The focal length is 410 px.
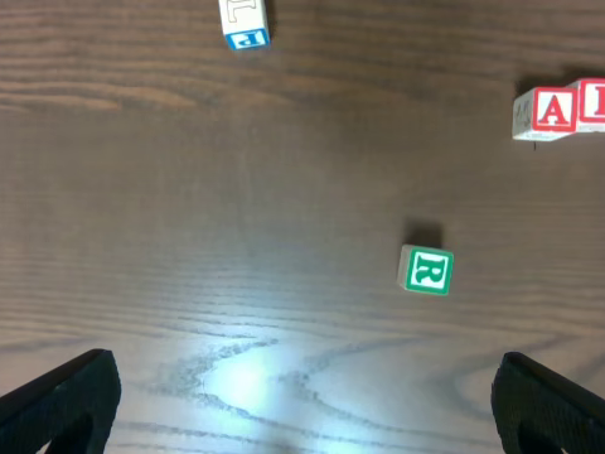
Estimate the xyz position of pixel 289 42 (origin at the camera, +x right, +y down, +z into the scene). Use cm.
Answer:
(-1.0, -14.1, 31.1)

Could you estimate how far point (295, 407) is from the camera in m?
0.319

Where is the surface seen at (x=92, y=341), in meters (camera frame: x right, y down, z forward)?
(-0.168, 0.091, 0.325)

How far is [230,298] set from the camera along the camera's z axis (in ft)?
1.046

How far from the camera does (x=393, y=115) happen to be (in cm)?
30.9

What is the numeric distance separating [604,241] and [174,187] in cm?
32.9

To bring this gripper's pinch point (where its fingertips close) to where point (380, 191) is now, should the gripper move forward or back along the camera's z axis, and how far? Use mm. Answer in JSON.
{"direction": "forward", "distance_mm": 216}

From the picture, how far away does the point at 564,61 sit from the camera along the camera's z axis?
30.3 cm

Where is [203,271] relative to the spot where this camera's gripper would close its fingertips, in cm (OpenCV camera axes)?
(-7.6, 0.1, 22.4)

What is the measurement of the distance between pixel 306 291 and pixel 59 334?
0.202 metres

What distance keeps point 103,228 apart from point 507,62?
13.17 inches

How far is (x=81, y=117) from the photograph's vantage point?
0.320 meters

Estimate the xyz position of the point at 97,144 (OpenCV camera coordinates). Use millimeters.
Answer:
(-161, -65, 320)

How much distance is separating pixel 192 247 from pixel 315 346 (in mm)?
123

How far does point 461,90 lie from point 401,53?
0.174 ft

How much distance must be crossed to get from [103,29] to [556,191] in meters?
0.369

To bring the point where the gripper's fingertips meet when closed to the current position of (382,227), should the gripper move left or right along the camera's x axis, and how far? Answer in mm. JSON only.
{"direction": "right", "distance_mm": 62}

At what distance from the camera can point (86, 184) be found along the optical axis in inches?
12.66

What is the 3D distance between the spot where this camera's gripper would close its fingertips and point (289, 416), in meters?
0.252

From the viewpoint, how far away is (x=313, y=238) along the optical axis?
0.315 meters

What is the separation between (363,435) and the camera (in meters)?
0.317

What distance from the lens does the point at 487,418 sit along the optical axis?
1.025 ft
